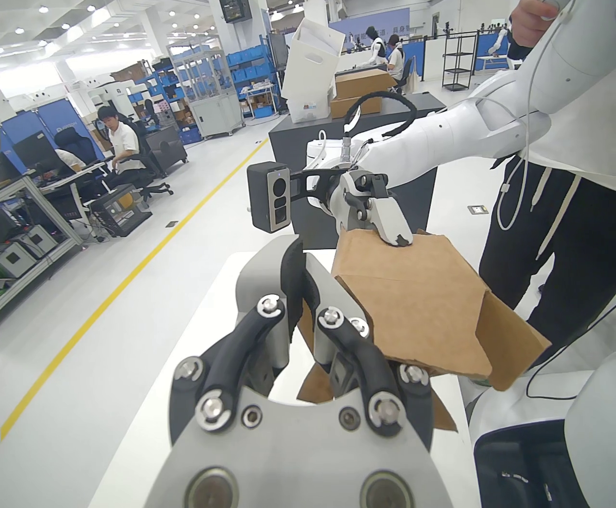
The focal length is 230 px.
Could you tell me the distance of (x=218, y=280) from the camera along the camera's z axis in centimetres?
68.5

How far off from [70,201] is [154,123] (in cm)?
243.3

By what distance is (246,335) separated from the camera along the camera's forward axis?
0.257 feet

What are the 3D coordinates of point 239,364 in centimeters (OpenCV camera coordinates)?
(-1.9, 3.3, 7.0)

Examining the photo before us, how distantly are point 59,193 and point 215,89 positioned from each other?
3935 millimetres

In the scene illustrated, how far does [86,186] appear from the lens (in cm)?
243.6

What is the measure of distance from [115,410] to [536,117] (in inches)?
71.83

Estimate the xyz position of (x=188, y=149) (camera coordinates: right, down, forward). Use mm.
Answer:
(-2528, -2434, 5089)

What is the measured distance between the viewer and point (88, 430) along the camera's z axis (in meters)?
1.042

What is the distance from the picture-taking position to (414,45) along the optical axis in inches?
189.35

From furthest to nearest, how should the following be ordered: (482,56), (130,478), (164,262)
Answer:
(482,56) > (164,262) > (130,478)

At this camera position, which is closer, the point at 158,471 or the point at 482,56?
the point at 158,471

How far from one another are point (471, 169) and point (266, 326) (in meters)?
2.893

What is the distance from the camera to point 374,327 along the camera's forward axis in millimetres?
110

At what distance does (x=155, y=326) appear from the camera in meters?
1.466

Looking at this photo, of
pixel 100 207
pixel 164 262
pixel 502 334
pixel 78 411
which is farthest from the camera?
pixel 100 207

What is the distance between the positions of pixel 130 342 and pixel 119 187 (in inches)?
78.25

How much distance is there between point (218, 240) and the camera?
206.6 cm

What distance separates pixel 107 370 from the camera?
1282 mm

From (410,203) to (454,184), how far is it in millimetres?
1378

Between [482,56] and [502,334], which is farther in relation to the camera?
[482,56]

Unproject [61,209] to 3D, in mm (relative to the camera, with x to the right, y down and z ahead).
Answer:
(-2644, -523, 2376)

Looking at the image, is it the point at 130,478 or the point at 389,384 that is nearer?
the point at 389,384
